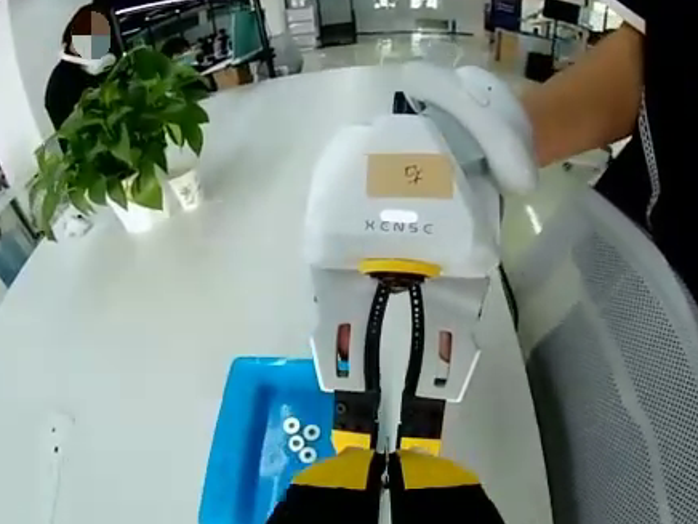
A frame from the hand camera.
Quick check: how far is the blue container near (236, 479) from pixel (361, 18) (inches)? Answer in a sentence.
It comes to 248 in.
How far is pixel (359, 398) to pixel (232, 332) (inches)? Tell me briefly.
Somewhere around 11 in.
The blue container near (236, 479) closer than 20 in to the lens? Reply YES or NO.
YES
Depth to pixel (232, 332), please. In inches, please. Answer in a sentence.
Pixel (232, 332) sits about 15 in away.
